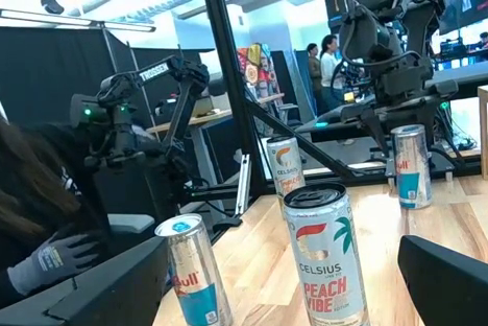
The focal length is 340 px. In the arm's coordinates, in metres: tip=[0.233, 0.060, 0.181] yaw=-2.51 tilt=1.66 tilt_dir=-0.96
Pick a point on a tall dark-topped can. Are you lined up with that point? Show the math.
Tall dark-topped can: at (319, 219)
Going straight down, the gripper lands: below the image
Gap right in the image ≈ 0.030 m
Gap up in the image ≈ 0.154 m
Image right, in the arm's axes = (cos(yaw), sin(yaw)) = (cos(-2.51), sin(-2.51)) = (-0.807, -0.590)
Image up, in the arm's axes = (-sin(yaw), cos(yaw)) = (0.590, -0.807)
Move = gap right * image right + gap up * image up = 0.030 * (-0.807, -0.590) + 0.154 * (0.590, -0.807) = (0.067, -0.142) m
New position = tip + move = (0.233, 0.060) + (0.067, -0.142) = (0.300, -0.082) m
Length of the move = sqrt(0.067^2 + (-0.142)^2) = 0.157 m
Lined up (within 0.02 m)? 0.157 >= 0.02, so no
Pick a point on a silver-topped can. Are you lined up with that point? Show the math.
Silver-topped can: at (197, 280)
Going straight down, the gripper lands: below the image
Gap right in the image ≈ -0.101 m
Gap up in the image ≈ 0.225 m
Image right, in the arm's axes = (cos(yaw), sin(yaw)) = (cos(-2.51), sin(-2.51)) = (-0.807, -0.590)
Image up, in the arm's axes = (-sin(yaw), cos(yaw)) = (0.590, -0.807)
Move = gap right * image right + gap up * image up = -0.101 * (-0.807, -0.590) + 0.225 * (0.590, -0.807) = (0.214, -0.122) m
New position = tip + move = (0.233, 0.060) + (0.214, -0.122) = (0.447, -0.062) m
Length of the move = sqrt(0.214^2 + (-0.122)^2) = 0.246 m
Lined up (within 0.02 m)? 0.246 >= 0.02, so no
